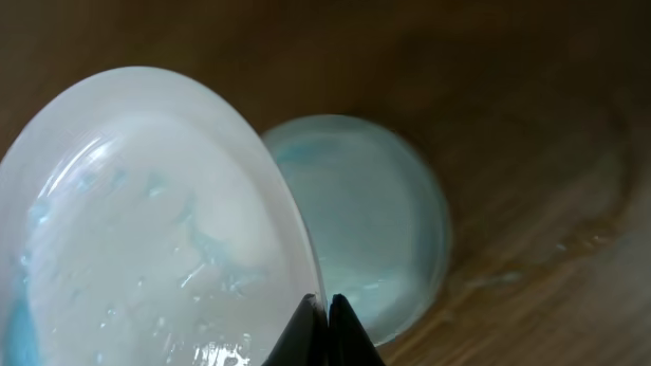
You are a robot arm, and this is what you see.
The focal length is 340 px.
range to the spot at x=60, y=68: 38.1 centimetres
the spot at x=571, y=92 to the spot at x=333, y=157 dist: 18.4 centimetres
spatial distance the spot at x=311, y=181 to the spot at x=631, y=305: 24.0 centimetres
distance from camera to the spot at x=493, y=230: 25.4 centimetres
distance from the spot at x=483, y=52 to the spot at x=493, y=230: 13.9 centimetres
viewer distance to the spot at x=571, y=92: 25.0 centimetres
